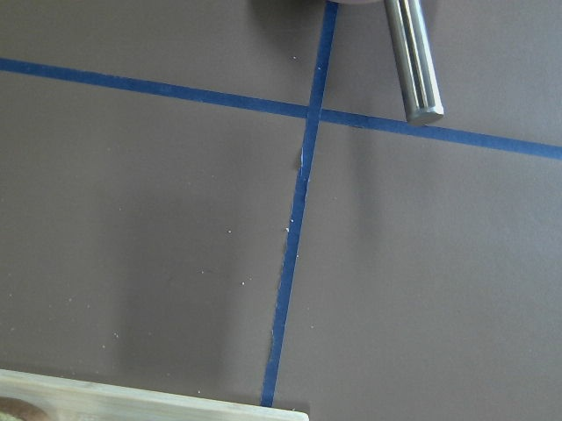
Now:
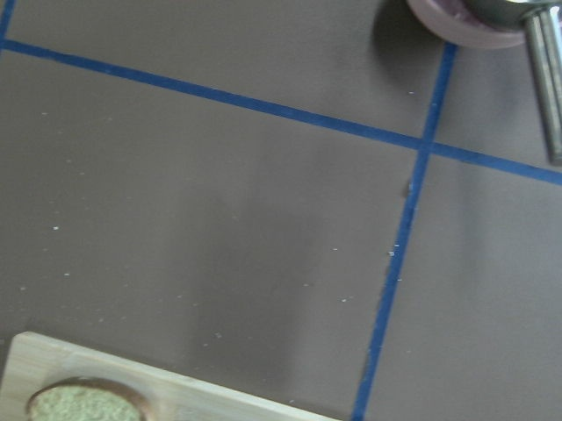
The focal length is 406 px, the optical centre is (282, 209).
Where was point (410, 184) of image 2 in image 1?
[301, 155]
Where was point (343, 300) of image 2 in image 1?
[242, 283]
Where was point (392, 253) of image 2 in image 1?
[288, 229]
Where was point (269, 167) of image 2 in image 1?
[151, 151]
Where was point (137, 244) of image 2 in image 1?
[17, 247]
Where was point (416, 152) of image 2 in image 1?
[305, 120]
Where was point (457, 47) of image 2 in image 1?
[338, 5]
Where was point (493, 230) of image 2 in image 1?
[388, 195]
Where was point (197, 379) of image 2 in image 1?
[98, 382]
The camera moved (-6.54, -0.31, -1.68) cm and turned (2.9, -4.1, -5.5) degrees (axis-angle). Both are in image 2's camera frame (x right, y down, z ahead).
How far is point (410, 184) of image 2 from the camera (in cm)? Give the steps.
Same point in image 1: (301, 155)
Lens distortion: small
Without the rotation = (301, 155) rotated by (-2.9, 4.1, 5.5) degrees = (334, 179)
Parallax in x = 334 - 410 = -76 px
Pixels from centre = 334 - 282 = 52 px
Depth = (focal length × move right - pixels from centre × move ahead) / parallax = (406 × (-6.54) - 52 × (-1.68)) / (-76) = (-2655.24 - (-87.36)) / (-76) = -2567.88 / (-76) = 33.8 cm
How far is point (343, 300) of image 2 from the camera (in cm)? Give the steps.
Same point in image 1: (242, 283)
Lens distortion: small
Without the rotation = (242, 283) rotated by (-2.9, 4.1, 5.5) degrees = (263, 301)
Parallax in x = 263 - 343 = -80 px
Pixels from centre = 263 - 282 = -19 px
Depth = (focal length × move right - pixels from centre × move ahead) / parallax = (406 × (-6.54) - (-19) × (-1.68)) / (-80) = (-2655.24 - 31.92) / (-80) = -2687.16 / (-80) = 33.6 cm
